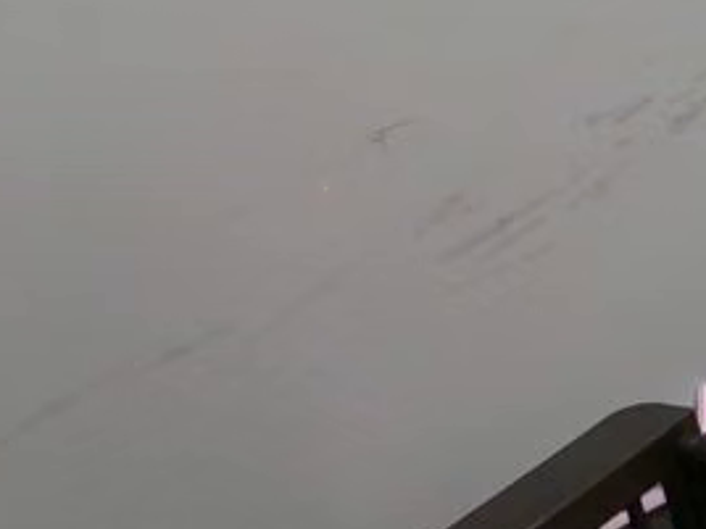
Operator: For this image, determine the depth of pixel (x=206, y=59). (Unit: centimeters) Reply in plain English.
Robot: Along the camera's viewing axis, pixel (x=206, y=59) is 41.1 cm out.
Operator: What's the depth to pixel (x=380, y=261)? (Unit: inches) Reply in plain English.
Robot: The camera is separated from pixel (x=380, y=261) by 17.8 in.
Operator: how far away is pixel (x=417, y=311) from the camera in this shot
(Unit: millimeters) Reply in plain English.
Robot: Seen from the camera, pixel (x=417, y=311) lies at a depth of 462 mm.
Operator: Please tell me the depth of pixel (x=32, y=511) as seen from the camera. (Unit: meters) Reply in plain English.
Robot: The depth of pixel (x=32, y=511) is 0.377 m.
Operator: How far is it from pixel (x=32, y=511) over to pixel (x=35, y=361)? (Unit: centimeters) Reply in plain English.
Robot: The estimated distance from pixel (x=35, y=361) to pixel (x=32, y=511) is 5.7 cm.
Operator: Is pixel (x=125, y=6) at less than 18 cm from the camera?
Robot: no
